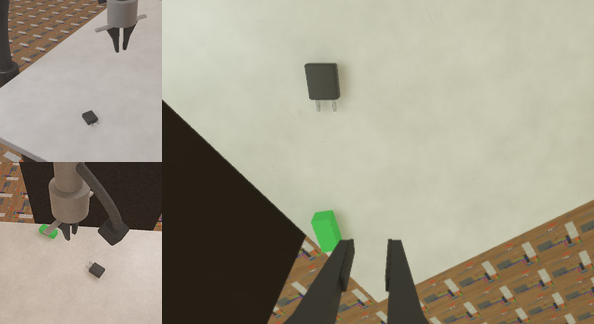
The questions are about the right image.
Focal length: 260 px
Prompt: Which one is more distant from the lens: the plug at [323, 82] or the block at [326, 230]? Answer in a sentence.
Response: I think the block.

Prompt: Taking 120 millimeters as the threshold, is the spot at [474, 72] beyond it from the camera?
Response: Yes.

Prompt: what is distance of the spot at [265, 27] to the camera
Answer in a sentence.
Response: I'd say 287 millimeters.

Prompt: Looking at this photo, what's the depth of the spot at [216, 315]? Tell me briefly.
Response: Approximately 591 millimeters.

